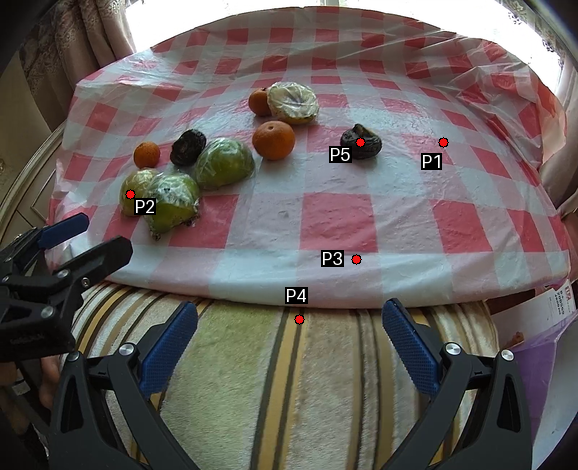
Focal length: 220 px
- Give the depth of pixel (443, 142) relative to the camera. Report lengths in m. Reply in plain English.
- In camera coordinates, pixel (443, 142) has a depth of 0.213 m.
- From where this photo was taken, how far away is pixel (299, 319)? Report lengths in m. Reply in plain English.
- The camera sees pixel (299, 319) at a depth of 0.131 m.
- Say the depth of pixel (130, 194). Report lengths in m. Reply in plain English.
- The estimated depth of pixel (130, 194) from the camera is 0.185 m.
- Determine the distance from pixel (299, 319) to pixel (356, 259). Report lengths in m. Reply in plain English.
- Going straight from pixel (299, 319) to pixel (356, 259) covers 0.055 m.
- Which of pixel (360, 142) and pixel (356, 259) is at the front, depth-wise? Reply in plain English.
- Between pixel (356, 259) and pixel (360, 142), the nearer to the camera turns out to be pixel (356, 259).
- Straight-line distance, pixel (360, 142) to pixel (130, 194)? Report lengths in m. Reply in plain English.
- Straight-line distance, pixel (360, 142) to pixel (130, 194): 0.237 m.
